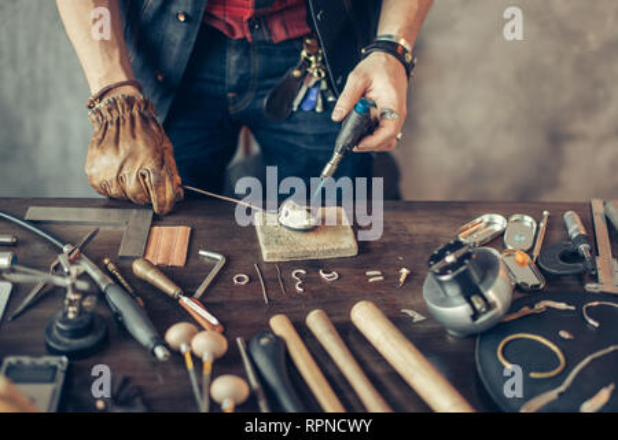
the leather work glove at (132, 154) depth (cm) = 102.4
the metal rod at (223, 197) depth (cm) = 109.1
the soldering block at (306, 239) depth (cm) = 102.1
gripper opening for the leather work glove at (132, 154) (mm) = 101
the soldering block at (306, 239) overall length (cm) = 11.0
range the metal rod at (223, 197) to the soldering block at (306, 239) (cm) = 13.4
